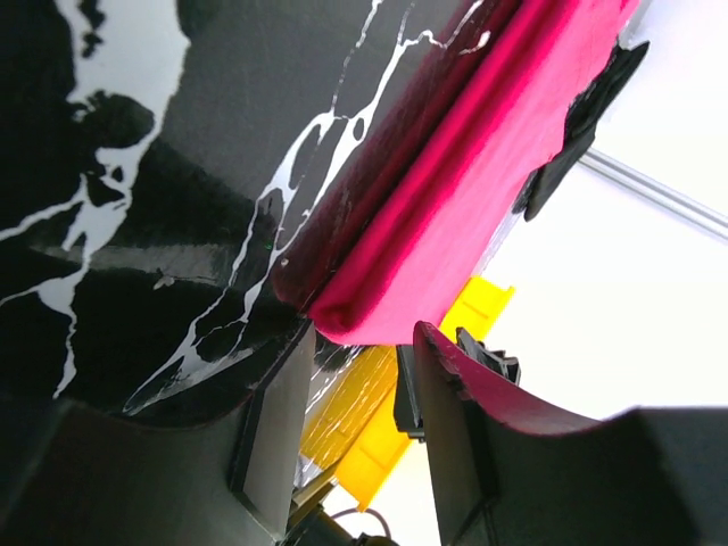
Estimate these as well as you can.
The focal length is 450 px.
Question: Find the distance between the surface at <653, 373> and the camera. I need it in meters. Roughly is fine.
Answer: 0.78 m

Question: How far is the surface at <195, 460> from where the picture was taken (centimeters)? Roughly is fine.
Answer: 6 cm

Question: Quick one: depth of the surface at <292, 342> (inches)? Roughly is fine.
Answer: 5 in

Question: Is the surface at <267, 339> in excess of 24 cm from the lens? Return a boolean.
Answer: false

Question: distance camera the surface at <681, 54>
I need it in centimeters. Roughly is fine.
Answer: 59 cm

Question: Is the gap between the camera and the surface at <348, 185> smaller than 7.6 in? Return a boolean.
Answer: true

